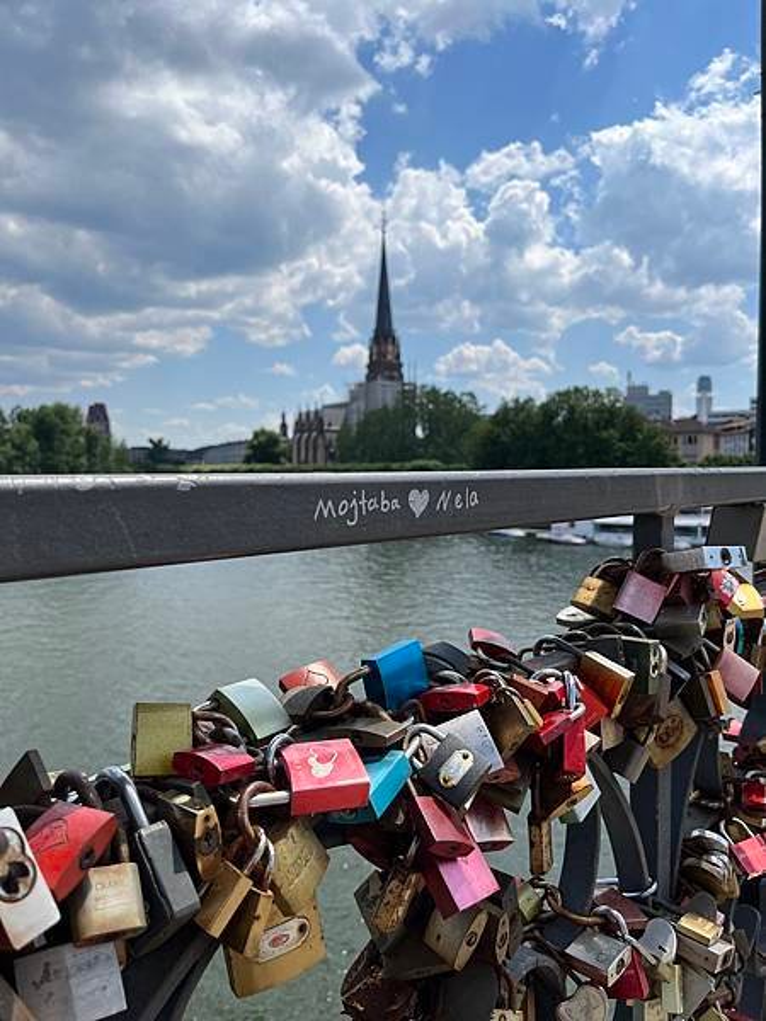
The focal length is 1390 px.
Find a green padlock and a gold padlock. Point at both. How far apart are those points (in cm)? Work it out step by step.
Green padlock: pixel (252, 708), depth ≈ 67.2 cm
Gold padlock: pixel (252, 912), depth ≈ 61.4 cm
Gap in the image plane ≈ 8.2 cm
Depth gap = 67.2 - 61.4 = 5.8 cm
Straight-line distance = √(gap in the image plane² + depth gap²) = √(8.2² + 5.8²) = 10.0 cm
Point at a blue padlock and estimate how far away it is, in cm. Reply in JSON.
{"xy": [378, 788], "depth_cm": 65.1}
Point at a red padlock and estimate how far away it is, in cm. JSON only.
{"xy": [70, 843], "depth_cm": 55.3}
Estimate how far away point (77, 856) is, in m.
0.55
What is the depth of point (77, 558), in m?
0.54
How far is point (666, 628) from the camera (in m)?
0.95
